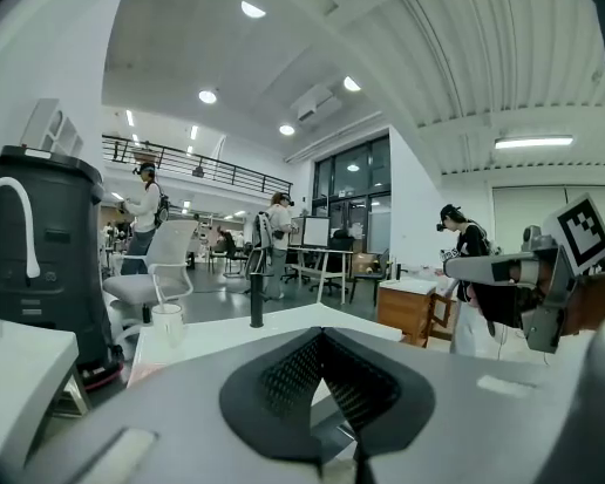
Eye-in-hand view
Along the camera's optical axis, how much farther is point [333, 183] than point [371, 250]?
128 centimeters
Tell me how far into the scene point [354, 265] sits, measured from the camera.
441 centimeters
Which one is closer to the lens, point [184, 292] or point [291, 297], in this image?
point [184, 292]
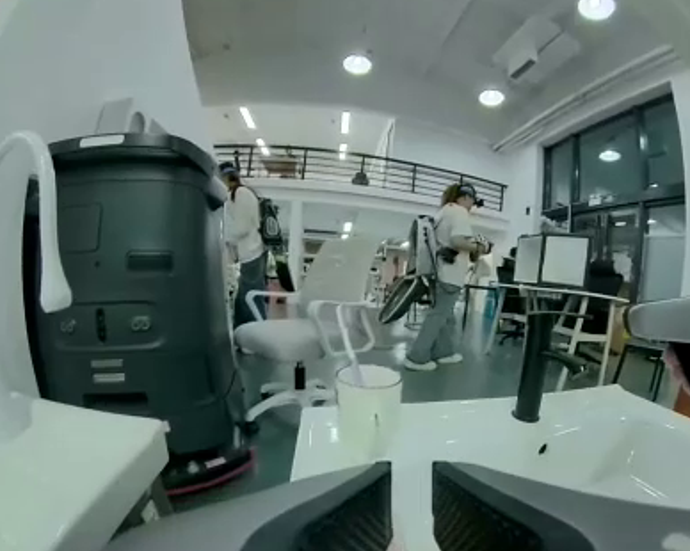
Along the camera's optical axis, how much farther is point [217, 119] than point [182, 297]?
519 centimeters
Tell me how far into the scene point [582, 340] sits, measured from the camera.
132 centimeters
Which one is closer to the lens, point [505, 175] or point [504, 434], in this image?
point [504, 434]
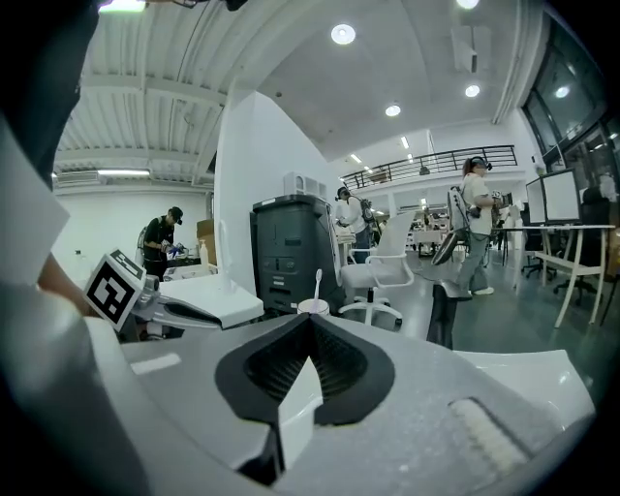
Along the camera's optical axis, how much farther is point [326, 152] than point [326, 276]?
469 centimeters
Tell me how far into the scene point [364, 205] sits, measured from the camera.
212 centimeters
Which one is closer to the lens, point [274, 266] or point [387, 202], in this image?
point [274, 266]
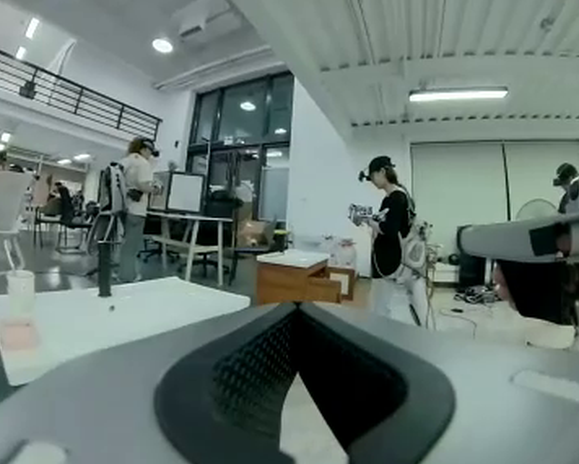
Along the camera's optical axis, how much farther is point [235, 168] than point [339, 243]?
172 centimeters
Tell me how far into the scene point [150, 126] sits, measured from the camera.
603 centimeters
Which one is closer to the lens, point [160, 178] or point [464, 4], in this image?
point [464, 4]
